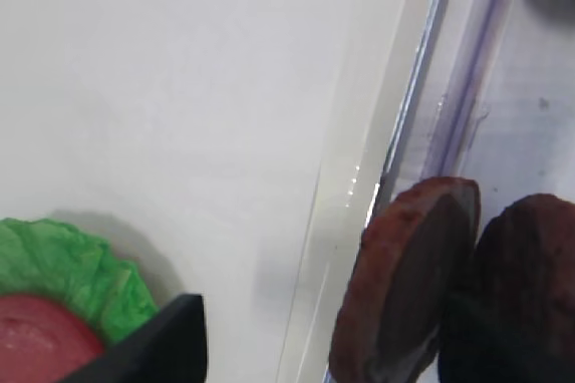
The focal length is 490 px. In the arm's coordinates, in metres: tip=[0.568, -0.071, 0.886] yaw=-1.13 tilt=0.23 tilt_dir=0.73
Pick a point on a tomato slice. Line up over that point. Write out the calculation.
Tomato slice: pixel (47, 341)
Going straight down, the gripper lands at: (336, 247)
Gap right in the picture ≈ -0.113 m
Gap up in the picture ≈ -0.034 m
Picture right, in the arm's axes = (cos(yaw), sin(yaw)) = (cos(-1.13), sin(-1.13)) = (0.427, -0.904)
Picture up, in the arm's axes = (-sin(yaw), cos(yaw)) = (0.904, 0.427)
Move = gap right × picture right + gap up × picture up = -0.113 × (0.427, -0.904) + (-0.034) × (0.904, 0.427) = (-0.079, 0.088) m
Goal = tip + move = (0.568, -0.071) + (-0.079, 0.088) = (0.489, 0.017) m
Distance to move = √((-0.079)² + 0.088²) = 0.118 m
Lined up before moving (within 0.02 m)? 0.118 ≥ 0.02, so no
